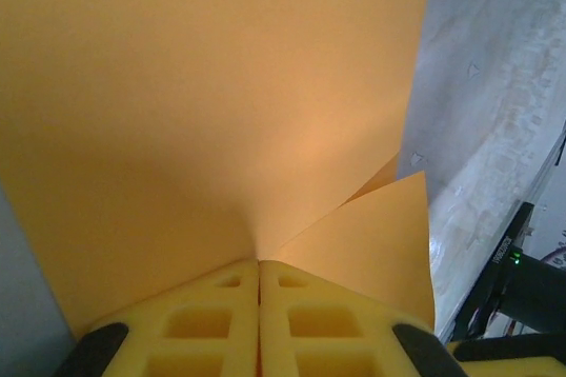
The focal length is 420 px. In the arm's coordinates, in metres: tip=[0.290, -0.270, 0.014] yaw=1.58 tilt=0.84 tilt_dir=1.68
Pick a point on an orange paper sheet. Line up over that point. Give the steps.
Orange paper sheet: at (179, 53)
Spot straight below the gripper: (253, 277)
Error right in the image ~ -0.018 m
Error up in the image ~ 0.054 m
Image right, in the arm's axes = (cos(yaw), sin(yaw)) = (cos(1.58), sin(1.58)) = (-0.009, 1.000)
Image up, in the arm's axes = (-sin(yaw), cos(yaw)) = (-1.000, -0.009)
Move = error right * image right + error up * image up = -0.018 * (-0.009, 1.000) + 0.054 * (-1.000, -0.009) = (-0.054, -0.018) m
Goal = tip + move = (0.290, -0.270) + (-0.054, -0.018) = (0.236, -0.288) m
Length of the move = sqrt((-0.054)**2 + (-0.018)**2) = 0.057 m
Lined up before the move (within 0.02 m)? 0.057 >= 0.02, so no
